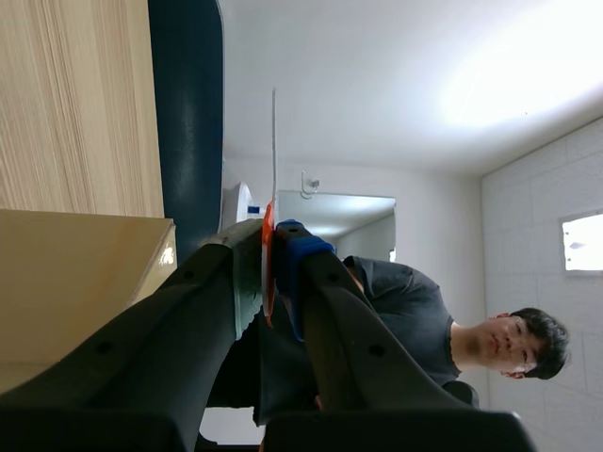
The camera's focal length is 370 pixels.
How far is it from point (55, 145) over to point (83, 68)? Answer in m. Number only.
0.078
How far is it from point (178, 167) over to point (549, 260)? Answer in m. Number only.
2.344
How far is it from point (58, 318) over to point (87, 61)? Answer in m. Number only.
0.252
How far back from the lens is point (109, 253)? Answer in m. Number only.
0.165
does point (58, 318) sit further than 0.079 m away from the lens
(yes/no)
Yes.
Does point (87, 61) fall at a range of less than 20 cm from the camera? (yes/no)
No.
